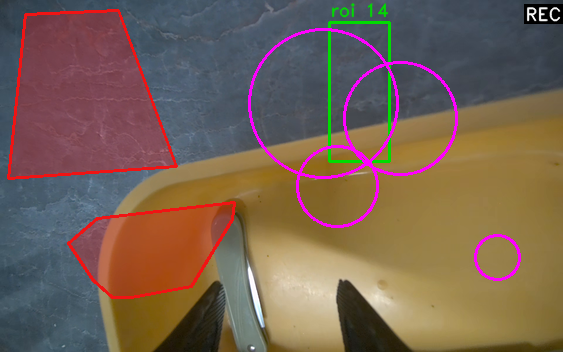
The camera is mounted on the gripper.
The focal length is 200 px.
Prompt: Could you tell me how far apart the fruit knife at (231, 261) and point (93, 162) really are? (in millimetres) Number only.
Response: 137

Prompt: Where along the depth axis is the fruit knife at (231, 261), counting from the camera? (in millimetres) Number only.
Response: 130

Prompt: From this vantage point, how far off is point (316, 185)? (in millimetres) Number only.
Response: 121

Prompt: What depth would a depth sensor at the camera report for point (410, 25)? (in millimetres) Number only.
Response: 105

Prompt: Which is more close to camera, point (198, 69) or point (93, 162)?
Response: point (198, 69)

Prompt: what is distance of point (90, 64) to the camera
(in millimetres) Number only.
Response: 148

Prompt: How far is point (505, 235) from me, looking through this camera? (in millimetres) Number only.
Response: 104

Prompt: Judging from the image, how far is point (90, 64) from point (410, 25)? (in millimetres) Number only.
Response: 217

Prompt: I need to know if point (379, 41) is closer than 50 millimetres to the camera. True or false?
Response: False.

